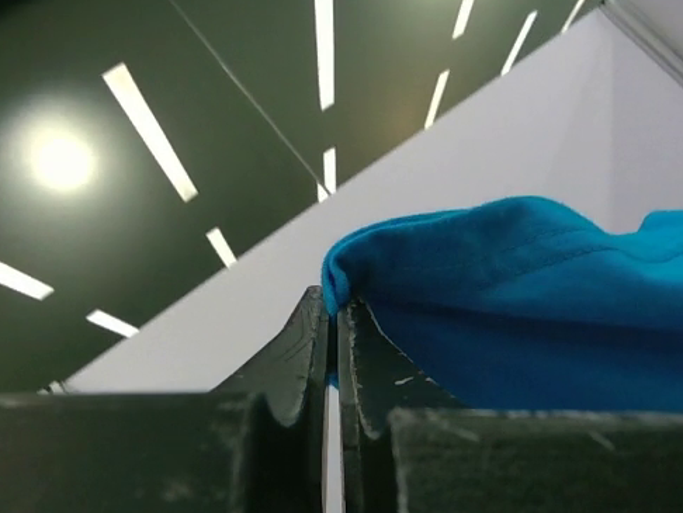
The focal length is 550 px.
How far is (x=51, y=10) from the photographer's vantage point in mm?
1671

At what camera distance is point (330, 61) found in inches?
92.25

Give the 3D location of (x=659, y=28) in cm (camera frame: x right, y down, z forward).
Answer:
(59.8, -42.8, 101.3)

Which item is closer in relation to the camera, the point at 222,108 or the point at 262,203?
the point at 222,108

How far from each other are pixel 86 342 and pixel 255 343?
2.778 metres

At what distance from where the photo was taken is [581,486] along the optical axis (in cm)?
3.2

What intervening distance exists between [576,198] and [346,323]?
926mm

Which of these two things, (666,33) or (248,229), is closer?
(666,33)

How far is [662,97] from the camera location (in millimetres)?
999

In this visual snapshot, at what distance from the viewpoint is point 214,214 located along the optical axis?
10.529 feet

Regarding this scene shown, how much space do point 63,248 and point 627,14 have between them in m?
2.410

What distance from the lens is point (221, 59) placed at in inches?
84.66

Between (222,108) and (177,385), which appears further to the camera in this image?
(222,108)

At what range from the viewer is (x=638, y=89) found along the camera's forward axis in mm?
1001

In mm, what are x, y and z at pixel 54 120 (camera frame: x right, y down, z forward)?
(-1051, -498, 1950)

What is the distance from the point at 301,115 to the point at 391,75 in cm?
47.9

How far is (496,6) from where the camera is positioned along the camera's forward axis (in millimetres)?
2449
